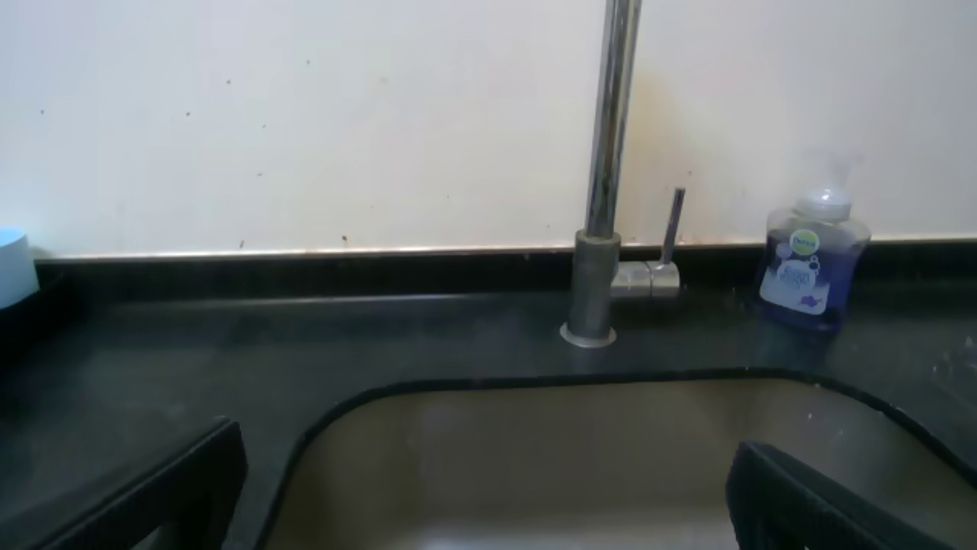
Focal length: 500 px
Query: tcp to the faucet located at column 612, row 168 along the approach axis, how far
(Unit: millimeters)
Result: Roughly 315 mm.
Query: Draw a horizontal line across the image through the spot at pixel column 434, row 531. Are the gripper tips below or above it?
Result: Above.
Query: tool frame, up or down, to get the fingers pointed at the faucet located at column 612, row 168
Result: Down.
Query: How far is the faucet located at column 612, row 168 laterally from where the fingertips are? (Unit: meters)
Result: 0.092 m to the right.
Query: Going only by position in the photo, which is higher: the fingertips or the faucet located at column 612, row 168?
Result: The faucet located at column 612, row 168.
